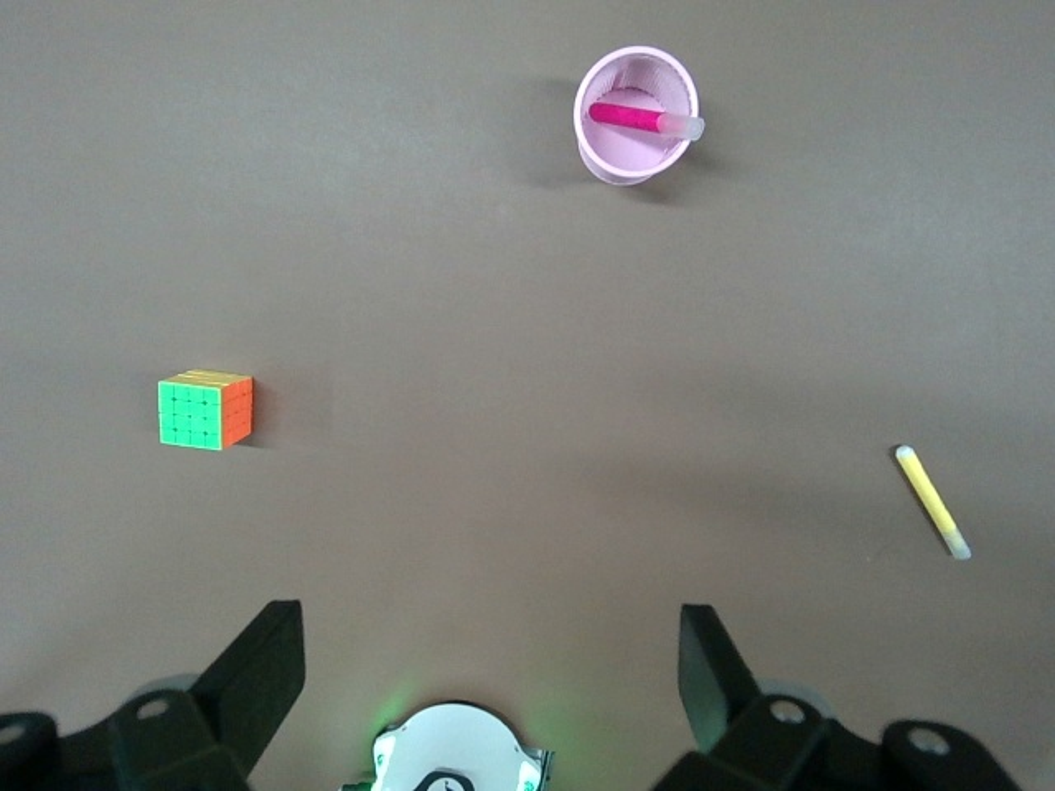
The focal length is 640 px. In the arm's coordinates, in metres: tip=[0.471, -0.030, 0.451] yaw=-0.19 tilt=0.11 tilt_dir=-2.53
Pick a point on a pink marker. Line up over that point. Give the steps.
Pink marker: at (683, 127)
Going straight down, the gripper lands at: (557, 389)
Offset right in the picture ~ 0.097 m
Offset up in the picture ~ 0.206 m
Picture right, in the arm's axes = (cos(yaw), sin(yaw)) = (cos(-0.19), sin(-0.19)) = (0.982, -0.189)
Picture up, in the arm's axes = (-sin(yaw), cos(yaw)) = (0.189, 0.982)
Move = offset right * picture right + offset up * picture up = 0.097 * (0.982, -0.189) + 0.206 * (0.189, 0.982) = (0.134, 0.184) m
New position = tip + move = (0.471, -0.030) + (0.134, 0.184) = (0.605, 0.154) m
Distance to move = sqrt(0.134**2 + 0.184**2) = 0.228 m
Lined up already (within 0.02 m)? 0.228 >= 0.02, so no
